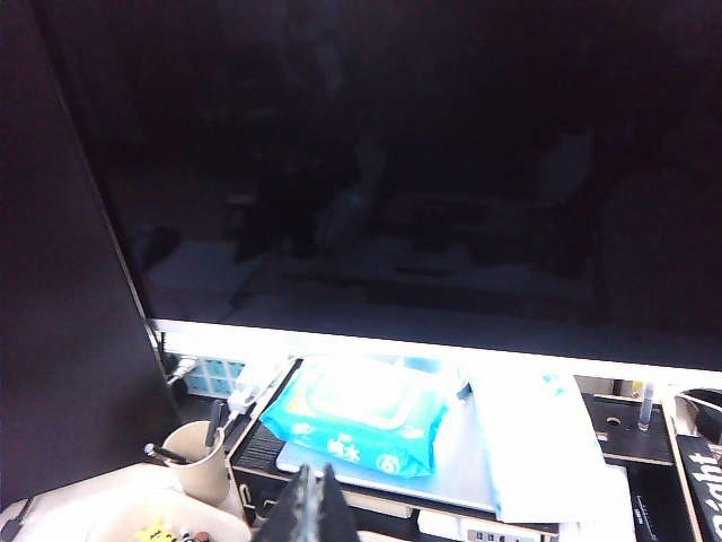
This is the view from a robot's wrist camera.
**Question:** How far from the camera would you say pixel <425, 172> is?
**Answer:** Around 42.0 cm.

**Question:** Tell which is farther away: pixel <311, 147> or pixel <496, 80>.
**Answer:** Pixel <311, 147>.

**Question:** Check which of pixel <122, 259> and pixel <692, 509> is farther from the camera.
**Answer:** Pixel <122, 259> is the farther one.

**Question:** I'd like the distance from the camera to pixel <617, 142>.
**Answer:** Looks like 36.9 cm.

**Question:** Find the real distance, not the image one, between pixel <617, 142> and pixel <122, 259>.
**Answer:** Around 49.2 cm.

